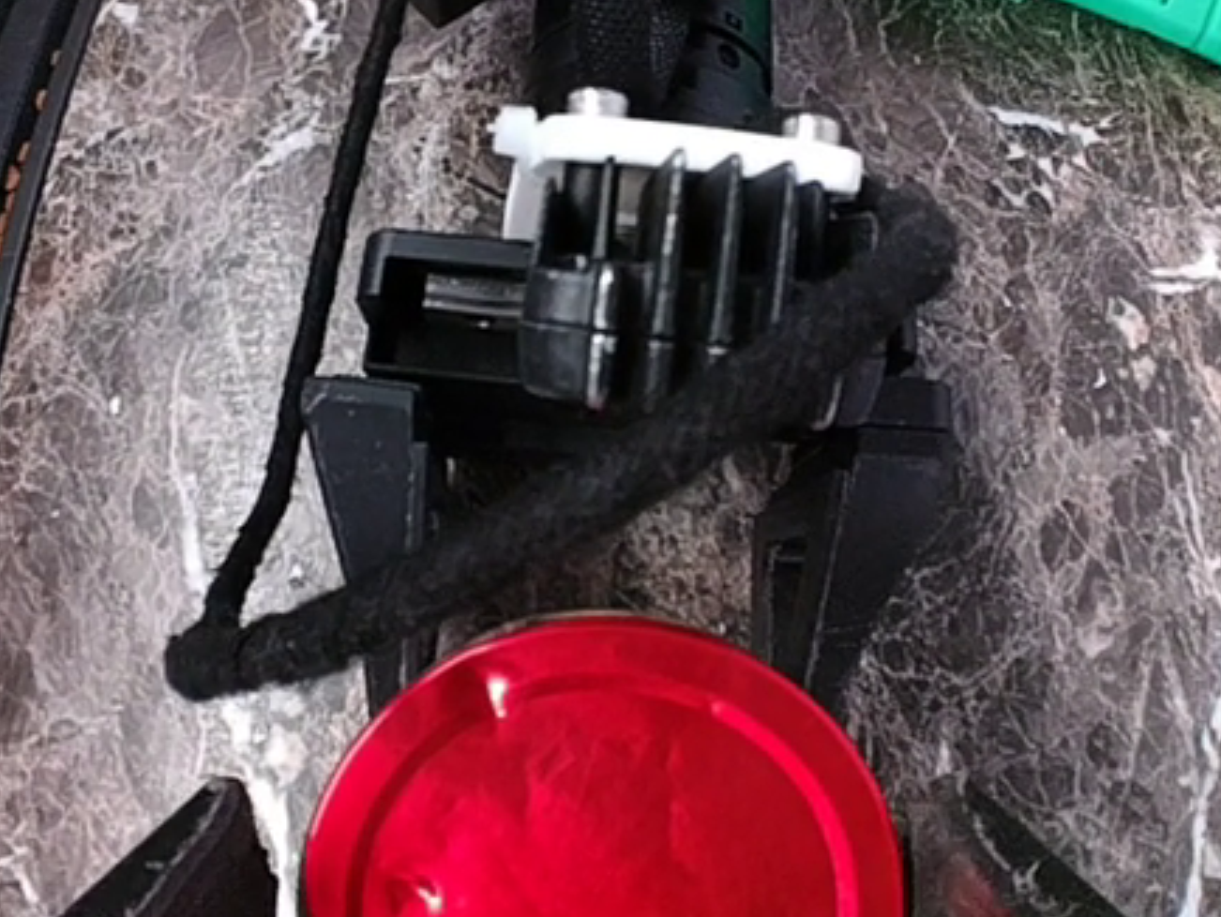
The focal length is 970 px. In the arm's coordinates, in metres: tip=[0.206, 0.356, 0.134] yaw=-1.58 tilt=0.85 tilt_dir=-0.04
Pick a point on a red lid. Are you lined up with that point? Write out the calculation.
Red lid: at (600, 822)
Going straight down, the gripper lands at: (587, 836)
Gap right in the picture ≈ 0.001 m
Gap up in the picture ≈ 0.002 m
Picture right, in the arm's axes = (cos(yaw), sin(yaw)) = (cos(-1.58), sin(-1.58)) = (-0.009, -1.000)
Picture up, in the arm's axes = (-sin(yaw), cos(yaw)) = (1.000, -0.009)
Move = gap right · picture right + gap up · picture up = 0.001 · (-0.009, -1.000) + 0.002 · (1.000, -0.009) = (0.002, -0.001) m
Goal = tip + move = (0.206, 0.356) + (0.002, -0.001) = (0.208, 0.355) m
Length of the move = √(0.002² + (-0.001)²) = 0.002 m
Lined up (within 0.02 m)? 0.002 < 0.02, so yes
